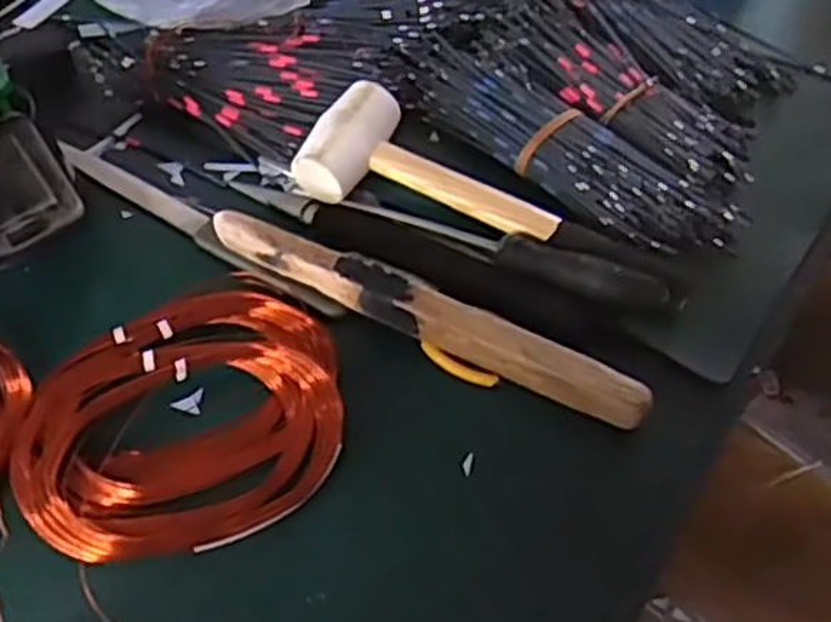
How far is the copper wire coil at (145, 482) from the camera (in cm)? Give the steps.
Endpoints: (15, 438), (343, 438)
True size ≈ 18.5 cm
Size in the image = 343 − 15 = 328 px
Focal length ≈ 850 px
Depth = focal length × true size / size in the image = 850 × 18.5 / 328 = 47.9 cm
